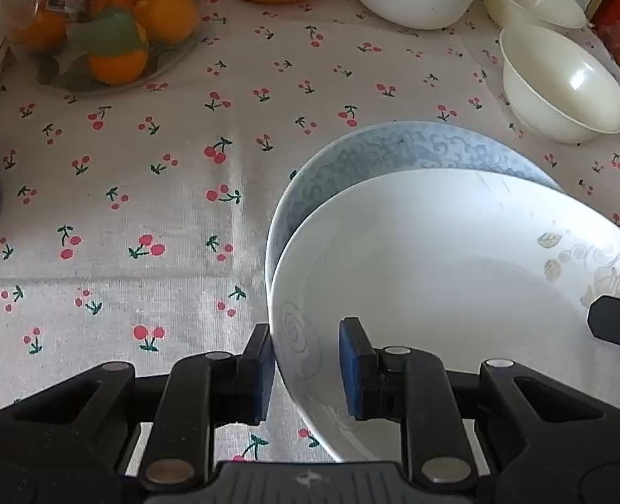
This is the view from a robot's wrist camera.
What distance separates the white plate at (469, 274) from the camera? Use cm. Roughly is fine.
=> 20
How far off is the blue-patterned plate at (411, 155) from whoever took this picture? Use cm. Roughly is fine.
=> 23
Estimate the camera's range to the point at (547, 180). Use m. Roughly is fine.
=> 0.22
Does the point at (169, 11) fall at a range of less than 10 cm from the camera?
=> no
